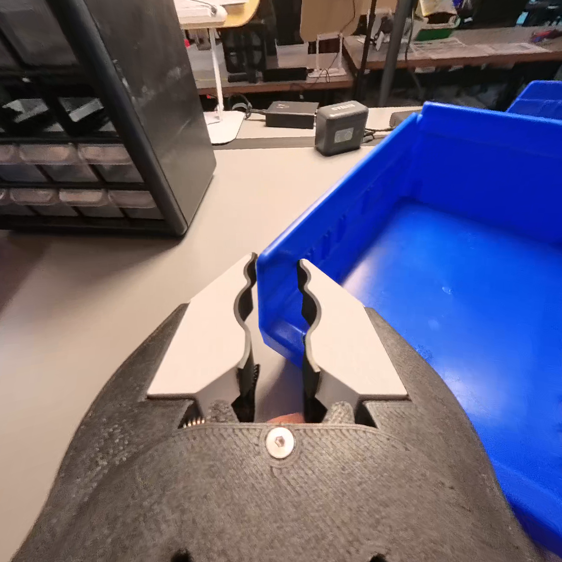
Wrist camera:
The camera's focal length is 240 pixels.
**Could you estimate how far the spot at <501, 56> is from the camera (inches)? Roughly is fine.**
48 inches

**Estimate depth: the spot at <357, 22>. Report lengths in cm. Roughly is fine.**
127 centimeters

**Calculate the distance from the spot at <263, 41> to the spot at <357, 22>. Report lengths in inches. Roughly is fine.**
22 inches

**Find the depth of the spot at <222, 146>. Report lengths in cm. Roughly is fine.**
45 centimeters

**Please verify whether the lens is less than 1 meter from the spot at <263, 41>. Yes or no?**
No

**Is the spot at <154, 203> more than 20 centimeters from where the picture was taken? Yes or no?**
Yes

